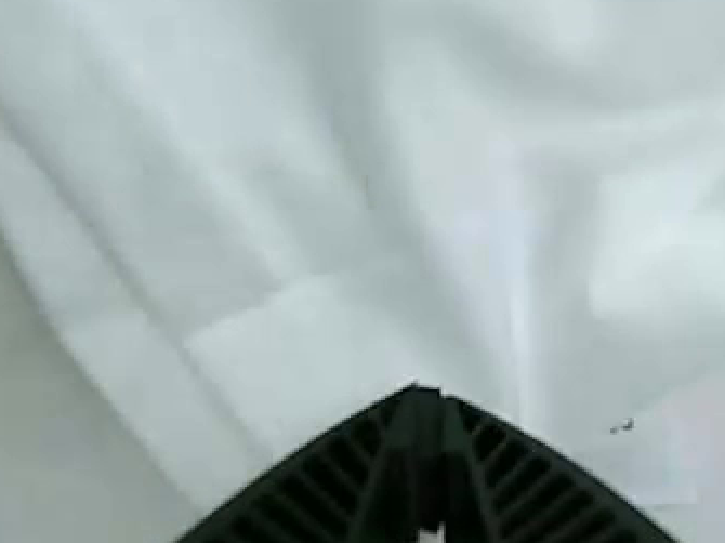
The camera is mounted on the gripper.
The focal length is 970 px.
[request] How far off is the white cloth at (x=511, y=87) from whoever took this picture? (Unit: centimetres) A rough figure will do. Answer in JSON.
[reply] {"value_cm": 14}
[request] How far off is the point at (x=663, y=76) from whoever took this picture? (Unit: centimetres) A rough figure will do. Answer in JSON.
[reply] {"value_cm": 14}
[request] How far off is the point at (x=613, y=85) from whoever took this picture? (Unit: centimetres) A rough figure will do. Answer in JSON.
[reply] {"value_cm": 14}
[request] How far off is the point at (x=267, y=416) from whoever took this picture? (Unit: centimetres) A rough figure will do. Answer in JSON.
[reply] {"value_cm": 16}
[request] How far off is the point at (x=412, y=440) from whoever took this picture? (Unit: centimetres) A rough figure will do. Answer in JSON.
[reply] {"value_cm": 12}
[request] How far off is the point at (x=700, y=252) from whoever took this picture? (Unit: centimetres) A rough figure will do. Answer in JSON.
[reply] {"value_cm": 14}
